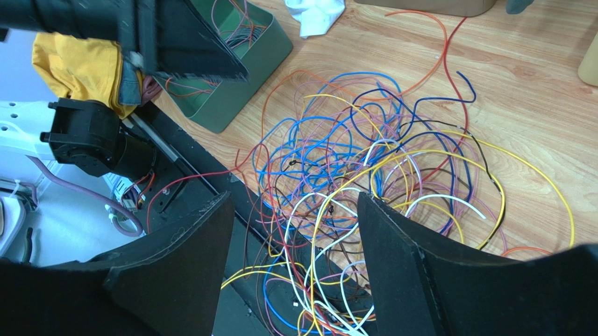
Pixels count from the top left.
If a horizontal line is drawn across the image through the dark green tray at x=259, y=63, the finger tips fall below it.
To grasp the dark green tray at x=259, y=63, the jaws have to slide left.
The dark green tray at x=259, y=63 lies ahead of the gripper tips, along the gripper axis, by 30 centimetres.
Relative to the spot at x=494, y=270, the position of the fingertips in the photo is higher.
